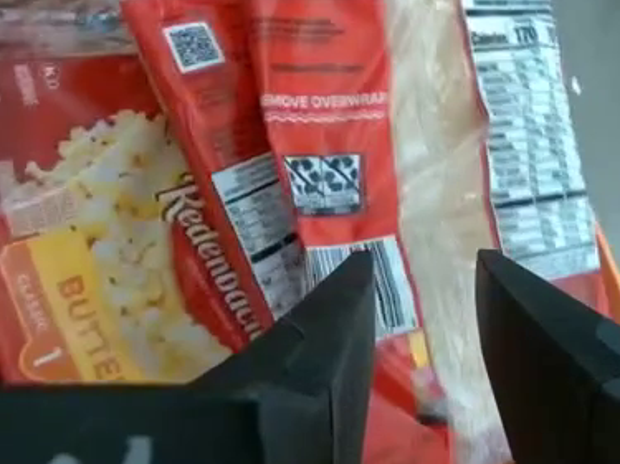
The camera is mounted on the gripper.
need width of the barcode at [190, 37]
(Unit: inches)
Answer: For the barcode at [190, 37], the width is 0.5 inches.
How far do you reckon the barcode at [190, 37] is from the popcorn bag at [407, 48]? (Unit: inches)
Answer: Going straight from the barcode at [190, 37] to the popcorn bag at [407, 48] covers 2.6 inches.
Range to the barcode at [190, 37]? (Unit: inches)
Answer: The distance between the lens and the barcode at [190, 37] is 6.1 inches.
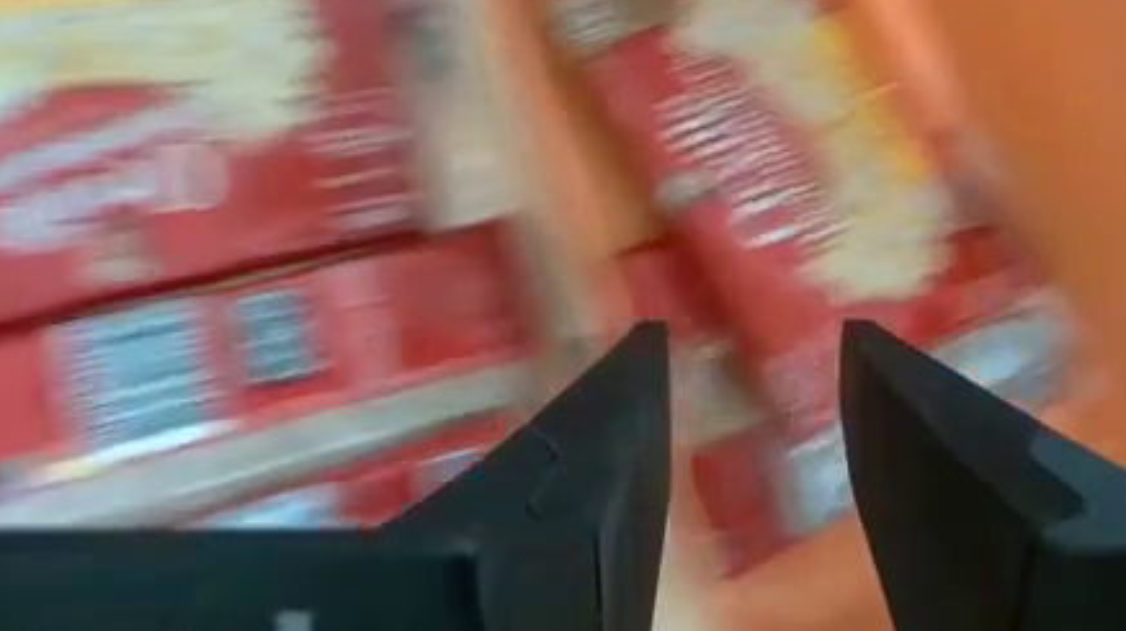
How far do you reckon the popcorn bag at [137, 140] is from the barcode at [274, 346]? (Unit: inches)
Answer: Going straight from the popcorn bag at [137, 140] to the barcode at [274, 346] covers 2.8 inches.
Range to the barcode at [274, 346]? (Unit: inches)
Answer: The distance between the lens and the barcode at [274, 346] is 8.9 inches.
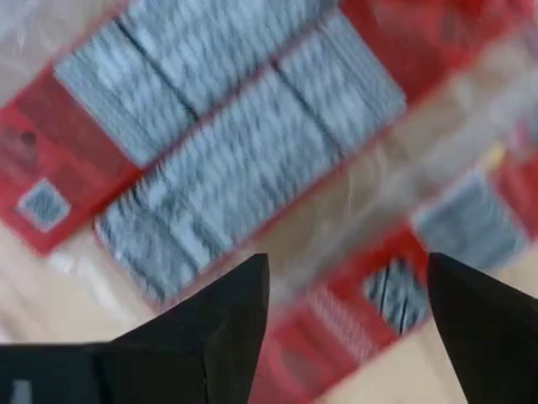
Range to the barcode at [43, 207]? (Unit: inches)
Answer: The distance between the lens and the barcode at [43, 207] is 5.0 inches.
